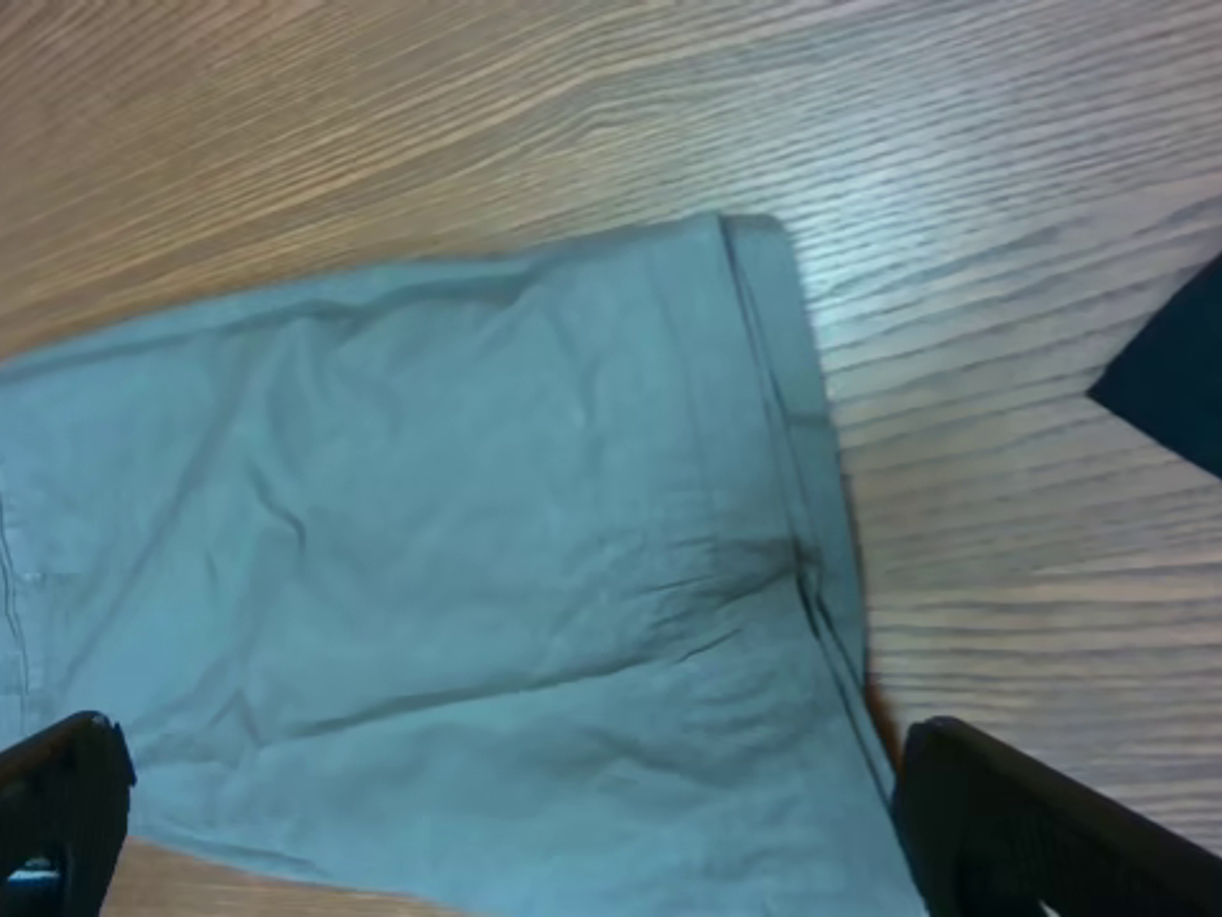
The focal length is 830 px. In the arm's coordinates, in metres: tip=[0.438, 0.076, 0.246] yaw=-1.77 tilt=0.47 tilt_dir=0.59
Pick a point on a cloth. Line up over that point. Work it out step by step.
Cloth: pixel (1218, 380)
Spot straight below the gripper: (727, 484)
Offset right in the image ≈ 0.156 m
Offset up in the image ≈ 0.043 m
Image right, in the arm's axes = (cos(yaw), sin(yaw)) = (cos(-1.77), sin(-1.77)) = (-0.198, -0.980)
Image up, in the arm's axes = (-sin(yaw), cos(yaw)) = (0.980, -0.198)
Move = offset right × image right + offset up × image up = 0.156 × (-0.198, -0.980) + 0.043 × (0.980, -0.198) = (0.011, -0.161) m
Goal = tip + move = (0.438, 0.076) + (0.011, -0.161) = (0.449, -0.085) m
Length of the move = √(0.011² + (-0.161)²) = 0.161 m
Lined up before moving (within 0.02 m)? 0.161 ≥ 0.02, so no
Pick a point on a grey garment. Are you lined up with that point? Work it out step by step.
Grey garment: pixel (393, 523)
Spot straight below the gripper: (727, 484)
Offset right in the image ≈ -0.144 m
Offset up in the image ≈ -0.024 m
Image right, in the arm's axes = (cos(yaw), sin(yaw)) = (cos(-1.77), sin(-1.77)) = (-0.198, -0.980)
Image up, in the arm's axes = (-sin(yaw), cos(yaw)) = (0.980, -0.198)
Move = offset right × image right + offset up × image up = -0.144 × (-0.198, -0.980) + (-0.024) × (0.980, -0.198) = (0.005, 0.146) m
Goal = tip + move = (0.438, 0.076) + (0.005, 0.146) = (0.443, 0.222) m
Length of the move = √(0.005² + 0.146²) = 0.146 m
Lined up (within 0.02 m)? 0.146 ≥ 0.02, so no
